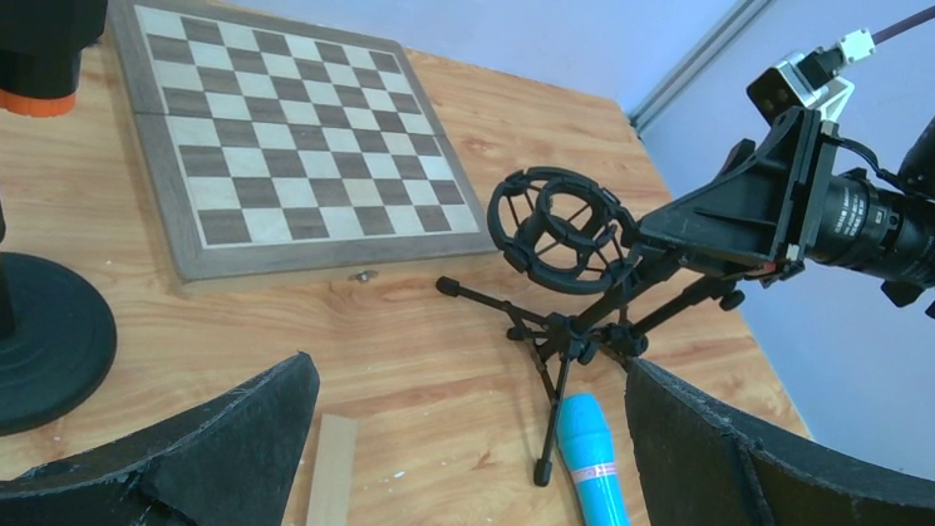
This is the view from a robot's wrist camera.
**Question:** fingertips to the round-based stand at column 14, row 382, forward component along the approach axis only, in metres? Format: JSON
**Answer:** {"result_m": 0.067}

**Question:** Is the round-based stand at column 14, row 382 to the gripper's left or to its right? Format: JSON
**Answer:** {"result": "left"}

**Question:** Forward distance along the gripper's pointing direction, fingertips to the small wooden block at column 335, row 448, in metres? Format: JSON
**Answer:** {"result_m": 0.073}

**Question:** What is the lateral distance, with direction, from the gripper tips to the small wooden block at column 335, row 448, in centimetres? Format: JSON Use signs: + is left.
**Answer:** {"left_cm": 9.1}

